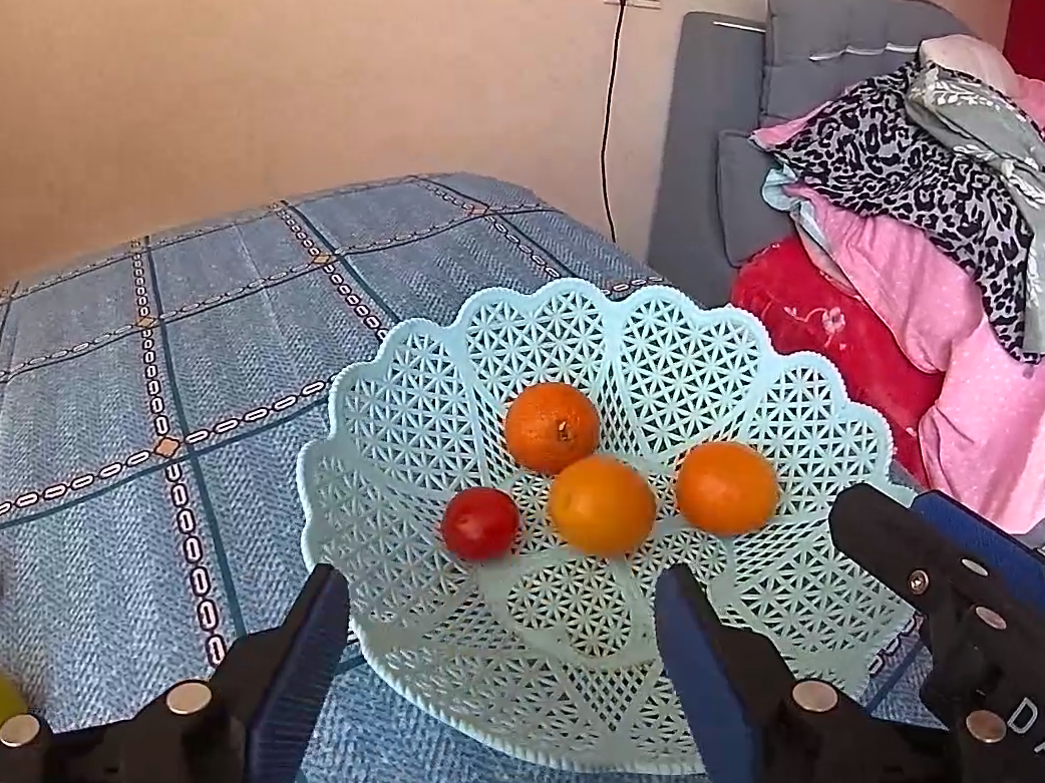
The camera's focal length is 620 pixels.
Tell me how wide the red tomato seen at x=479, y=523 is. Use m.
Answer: ~0.029 metres.
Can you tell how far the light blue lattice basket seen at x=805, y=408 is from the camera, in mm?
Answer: ~241 millimetres.
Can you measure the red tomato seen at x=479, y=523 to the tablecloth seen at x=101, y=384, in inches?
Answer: ~9.3 inches.
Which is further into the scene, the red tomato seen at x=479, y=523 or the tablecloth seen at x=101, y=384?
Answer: The tablecloth.
